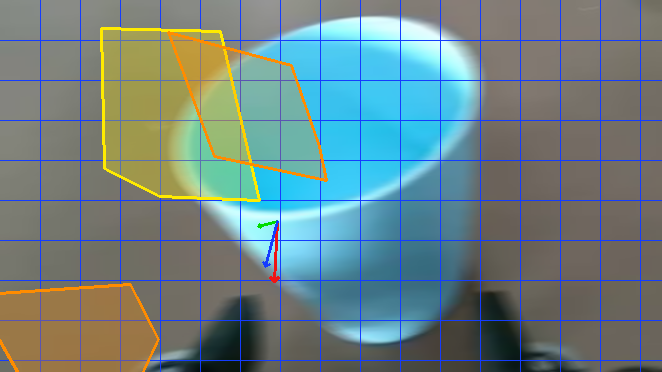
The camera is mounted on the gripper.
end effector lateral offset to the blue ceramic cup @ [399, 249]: Right 9 millimetres
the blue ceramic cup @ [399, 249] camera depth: 114 millimetres
